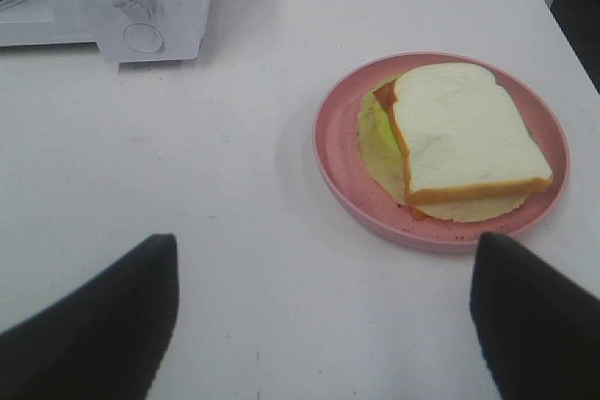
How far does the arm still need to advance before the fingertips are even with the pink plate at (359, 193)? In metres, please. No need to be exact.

approx. 0.28m

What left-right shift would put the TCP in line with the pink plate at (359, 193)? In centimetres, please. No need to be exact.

right by 3cm

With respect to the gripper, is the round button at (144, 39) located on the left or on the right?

left

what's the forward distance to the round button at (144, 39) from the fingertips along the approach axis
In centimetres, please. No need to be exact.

approx. 40cm

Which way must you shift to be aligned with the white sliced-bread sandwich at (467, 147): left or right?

right

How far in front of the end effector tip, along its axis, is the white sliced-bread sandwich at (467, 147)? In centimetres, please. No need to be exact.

approx. 27cm

